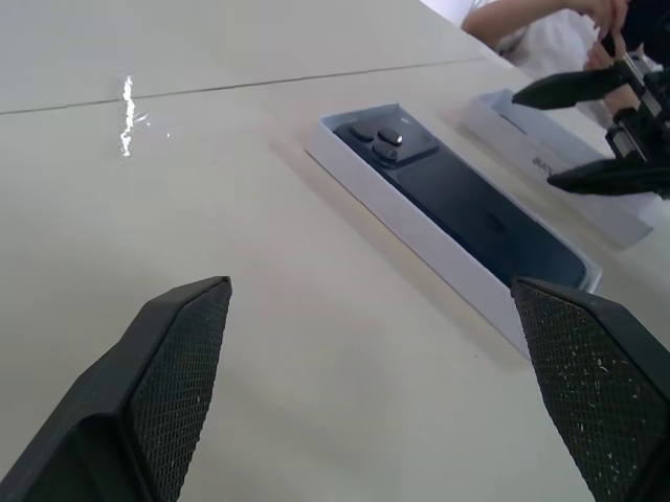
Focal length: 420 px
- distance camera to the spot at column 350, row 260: 21.0 centimetres.
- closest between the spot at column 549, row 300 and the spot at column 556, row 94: The spot at column 549, row 300.
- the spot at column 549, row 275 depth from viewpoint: 21.4 centimetres.
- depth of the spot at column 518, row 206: 25.8 centimetres.
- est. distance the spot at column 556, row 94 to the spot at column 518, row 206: 11.7 centimetres.
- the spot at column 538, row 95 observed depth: 31.3 centimetres.
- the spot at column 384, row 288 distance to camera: 20.5 centimetres.
